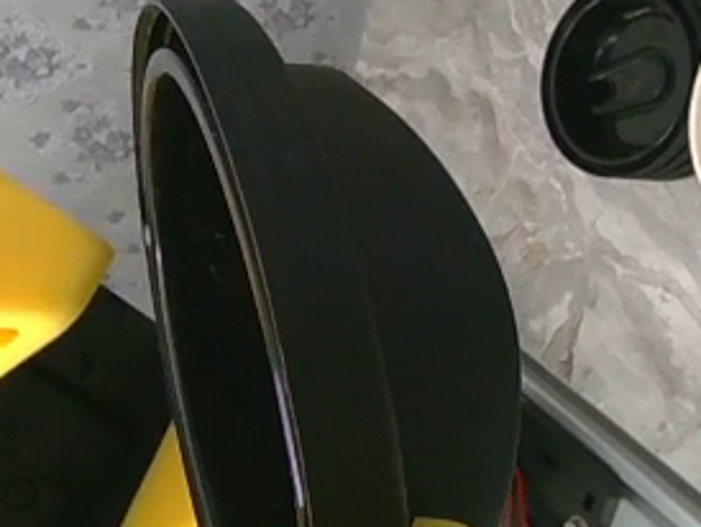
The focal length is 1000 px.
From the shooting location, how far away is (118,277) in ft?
2.62

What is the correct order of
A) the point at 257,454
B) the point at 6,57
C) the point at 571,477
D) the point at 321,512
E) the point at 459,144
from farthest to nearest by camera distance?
the point at 6,57, the point at 459,144, the point at 571,477, the point at 257,454, the point at 321,512

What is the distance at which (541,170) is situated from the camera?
569mm

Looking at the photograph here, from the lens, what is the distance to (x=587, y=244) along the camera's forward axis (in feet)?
1.76

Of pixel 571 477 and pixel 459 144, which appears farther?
pixel 459 144

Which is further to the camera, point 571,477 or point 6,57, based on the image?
point 6,57

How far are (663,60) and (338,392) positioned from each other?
395 mm

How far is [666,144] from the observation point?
1.398ft

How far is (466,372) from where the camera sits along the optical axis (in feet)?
0.39

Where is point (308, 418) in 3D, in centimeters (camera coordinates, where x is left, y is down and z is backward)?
(0.4, 1.3, -8.4)

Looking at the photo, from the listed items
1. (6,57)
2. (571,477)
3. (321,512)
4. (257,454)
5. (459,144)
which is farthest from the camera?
(6,57)

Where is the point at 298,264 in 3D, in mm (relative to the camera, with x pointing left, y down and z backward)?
(5, 0, -89)

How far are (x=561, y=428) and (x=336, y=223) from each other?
1.568ft

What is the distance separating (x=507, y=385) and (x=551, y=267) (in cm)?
44.8

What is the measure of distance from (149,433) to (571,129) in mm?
305

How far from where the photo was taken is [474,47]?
2.027ft

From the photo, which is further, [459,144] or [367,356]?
[459,144]

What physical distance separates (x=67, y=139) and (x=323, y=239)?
2.217 feet

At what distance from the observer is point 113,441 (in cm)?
22.7

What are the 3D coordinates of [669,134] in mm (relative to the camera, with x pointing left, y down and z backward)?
(-136, -56, -426)

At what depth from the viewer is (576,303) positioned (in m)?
0.55

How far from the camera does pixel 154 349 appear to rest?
23.4cm

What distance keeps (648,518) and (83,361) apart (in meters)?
0.36
